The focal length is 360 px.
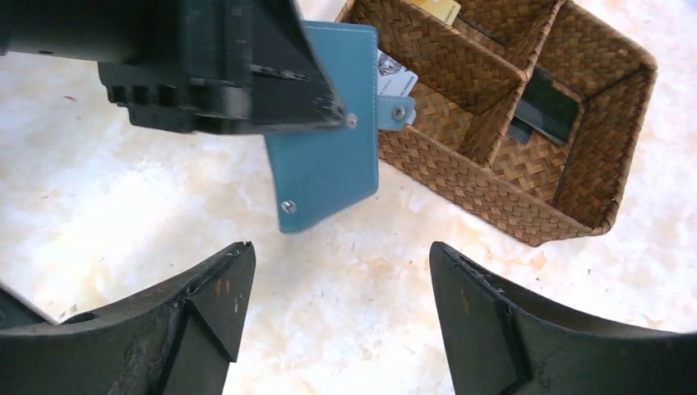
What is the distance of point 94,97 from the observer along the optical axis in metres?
0.291

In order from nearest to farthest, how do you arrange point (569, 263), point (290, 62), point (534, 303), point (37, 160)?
point (534, 303), point (290, 62), point (37, 160), point (569, 263)

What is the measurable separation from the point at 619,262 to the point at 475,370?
1.186 feet

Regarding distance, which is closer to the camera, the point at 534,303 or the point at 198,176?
the point at 534,303

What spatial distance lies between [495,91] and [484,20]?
0.104m

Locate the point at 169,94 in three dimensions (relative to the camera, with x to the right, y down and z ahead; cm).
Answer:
(-6.0, -3.5, 11.9)

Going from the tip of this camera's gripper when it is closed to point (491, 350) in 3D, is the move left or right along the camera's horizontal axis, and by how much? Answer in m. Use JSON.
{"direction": "right", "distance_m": 0.039}

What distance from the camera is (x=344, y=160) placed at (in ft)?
0.682

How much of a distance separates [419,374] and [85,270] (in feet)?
0.912

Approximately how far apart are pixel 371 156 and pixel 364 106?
0.031 meters

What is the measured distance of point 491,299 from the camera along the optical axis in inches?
3.44

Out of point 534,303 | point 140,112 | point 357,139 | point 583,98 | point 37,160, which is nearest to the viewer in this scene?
point 534,303

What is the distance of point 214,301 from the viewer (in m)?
0.105

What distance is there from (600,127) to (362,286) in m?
0.279

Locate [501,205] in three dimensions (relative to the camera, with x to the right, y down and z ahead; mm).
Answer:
(127, 4, 294)

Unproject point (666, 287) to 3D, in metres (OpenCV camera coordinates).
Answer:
(0.334, 0.092, 0.368)

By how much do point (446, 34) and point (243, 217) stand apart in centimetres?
22.3

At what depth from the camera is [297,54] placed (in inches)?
6.26

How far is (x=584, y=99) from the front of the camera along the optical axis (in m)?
0.385

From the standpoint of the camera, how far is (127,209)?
27.9cm

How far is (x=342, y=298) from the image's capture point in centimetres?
29.9

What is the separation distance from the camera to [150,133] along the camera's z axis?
0.294 metres

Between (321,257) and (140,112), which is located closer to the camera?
(140,112)

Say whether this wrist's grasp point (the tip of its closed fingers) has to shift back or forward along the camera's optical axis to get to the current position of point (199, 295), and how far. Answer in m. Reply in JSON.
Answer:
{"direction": "back", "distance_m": 0.056}

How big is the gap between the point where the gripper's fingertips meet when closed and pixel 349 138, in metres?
0.082

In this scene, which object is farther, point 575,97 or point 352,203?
point 575,97

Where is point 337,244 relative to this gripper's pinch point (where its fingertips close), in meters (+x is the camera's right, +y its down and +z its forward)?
(-0.006, 0.018, 0.158)
